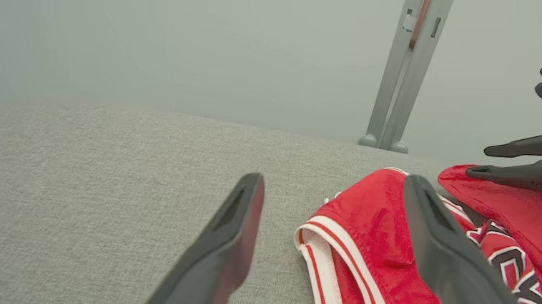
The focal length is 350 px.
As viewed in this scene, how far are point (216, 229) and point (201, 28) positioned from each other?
67.1cm

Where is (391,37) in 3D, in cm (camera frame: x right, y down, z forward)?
(22.8, -21.8, 64.3)

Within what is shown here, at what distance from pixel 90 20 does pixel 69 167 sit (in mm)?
501

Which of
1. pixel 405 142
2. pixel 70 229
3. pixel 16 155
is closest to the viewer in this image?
pixel 70 229

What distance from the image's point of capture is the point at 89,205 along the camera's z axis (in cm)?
29.1

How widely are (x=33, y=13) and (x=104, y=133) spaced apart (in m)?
0.505

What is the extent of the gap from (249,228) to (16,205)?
0.889ft

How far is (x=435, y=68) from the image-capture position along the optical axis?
650 millimetres

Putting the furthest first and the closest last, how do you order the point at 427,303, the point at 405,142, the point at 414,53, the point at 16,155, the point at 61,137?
the point at 405,142 > the point at 414,53 > the point at 61,137 > the point at 16,155 > the point at 427,303

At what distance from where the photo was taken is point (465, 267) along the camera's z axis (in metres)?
0.067

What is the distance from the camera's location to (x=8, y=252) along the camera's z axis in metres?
0.248

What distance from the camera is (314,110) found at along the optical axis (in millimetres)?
742

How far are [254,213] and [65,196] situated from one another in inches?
10.22

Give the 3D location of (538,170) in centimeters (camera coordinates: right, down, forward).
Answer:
(23.0, 1.6, 26.8)

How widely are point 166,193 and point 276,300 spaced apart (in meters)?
0.138

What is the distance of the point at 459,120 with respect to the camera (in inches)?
27.27

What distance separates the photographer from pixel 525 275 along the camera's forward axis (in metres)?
0.186

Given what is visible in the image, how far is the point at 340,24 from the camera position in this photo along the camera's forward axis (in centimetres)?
64.8

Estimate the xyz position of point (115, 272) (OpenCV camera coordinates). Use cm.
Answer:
(-10.1, 7.9, 24.0)

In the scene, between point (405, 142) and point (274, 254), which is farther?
point (405, 142)

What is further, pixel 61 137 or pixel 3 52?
pixel 3 52

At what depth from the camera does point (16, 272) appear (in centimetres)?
23.5

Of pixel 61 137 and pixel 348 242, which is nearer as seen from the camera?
pixel 348 242
